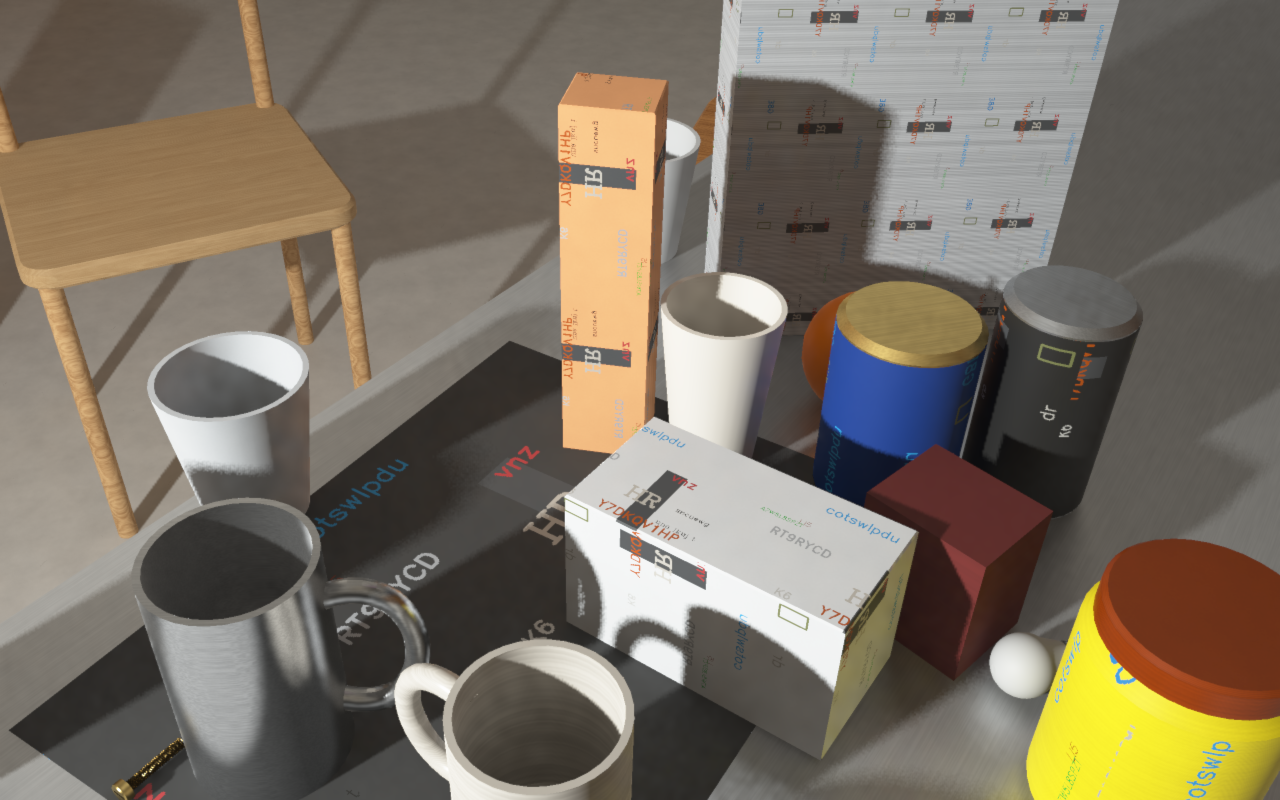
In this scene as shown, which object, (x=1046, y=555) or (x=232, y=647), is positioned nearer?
(x=232, y=647)

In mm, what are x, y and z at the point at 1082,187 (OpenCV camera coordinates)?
(355, -170, 941)

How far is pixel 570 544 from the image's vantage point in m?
0.52

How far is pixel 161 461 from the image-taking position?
1.89 m

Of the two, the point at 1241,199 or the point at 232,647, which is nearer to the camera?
the point at 232,647

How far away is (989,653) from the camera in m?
0.55

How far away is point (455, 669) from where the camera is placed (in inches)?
20.92

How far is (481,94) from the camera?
10.220ft

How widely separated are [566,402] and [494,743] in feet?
0.75

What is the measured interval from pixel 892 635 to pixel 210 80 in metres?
3.06

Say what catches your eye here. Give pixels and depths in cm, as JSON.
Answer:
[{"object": "mug", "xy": [526, 724], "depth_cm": 45.6}, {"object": "block", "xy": [960, 556], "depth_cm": 49.9}]

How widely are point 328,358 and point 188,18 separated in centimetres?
191.6

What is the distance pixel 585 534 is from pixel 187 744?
0.18m

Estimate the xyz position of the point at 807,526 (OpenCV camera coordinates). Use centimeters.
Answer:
(7.1, 5.3, 49.6)

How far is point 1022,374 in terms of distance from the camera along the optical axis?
57.3cm

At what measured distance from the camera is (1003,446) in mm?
600

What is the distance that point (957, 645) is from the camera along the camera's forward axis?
1.715ft

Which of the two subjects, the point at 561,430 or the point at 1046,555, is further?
the point at 561,430
